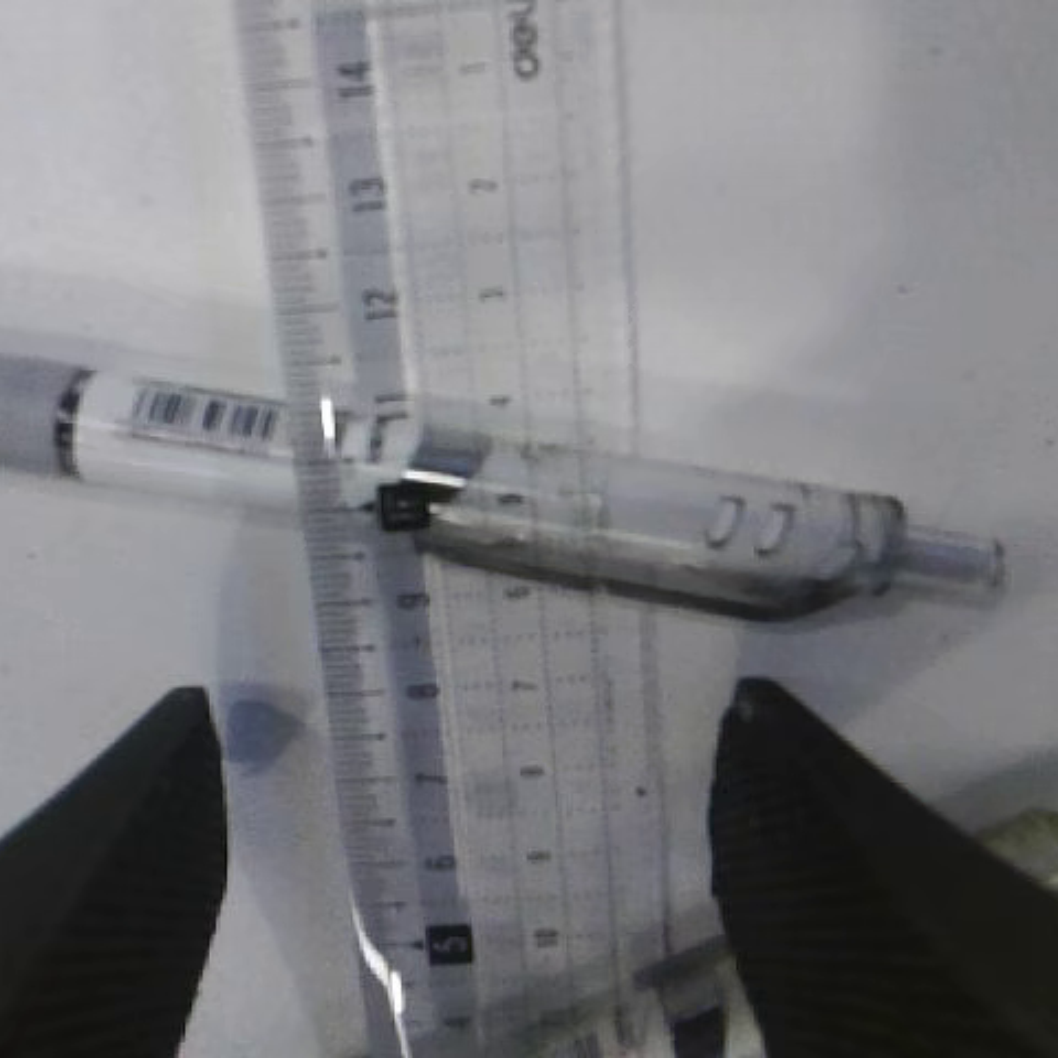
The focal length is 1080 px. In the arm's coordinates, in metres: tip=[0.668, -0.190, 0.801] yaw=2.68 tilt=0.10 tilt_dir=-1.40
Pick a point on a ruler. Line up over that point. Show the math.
Ruler: at (439, 137)
Spot straight below the gripper: (461, 705)
Gap right in the picture ≈ -0.002 m
Gap up in the picture ≈ 0.060 m
Picture right, in the arm's axes = (cos(yaw), sin(yaw)) = (cos(2.68), sin(2.68)) = (-0.895, 0.445)
Picture up, in the arm's axes = (-sin(yaw), cos(yaw)) = (-0.445, -0.895)
Move = gap right × picture right + gap up × picture up = -0.002 × (-0.895, 0.445) + 0.060 × (-0.445, -0.895) = (-0.025, -0.055) m
New position = tip + move = (0.668, -0.190) + (-0.025, -0.055) = (0.643, -0.245) m
Distance to move = √((-0.025)² + (-0.055)²) = 0.060 m
Already lined up (within 0.02 m)? 0.060 ≥ 0.02, so no
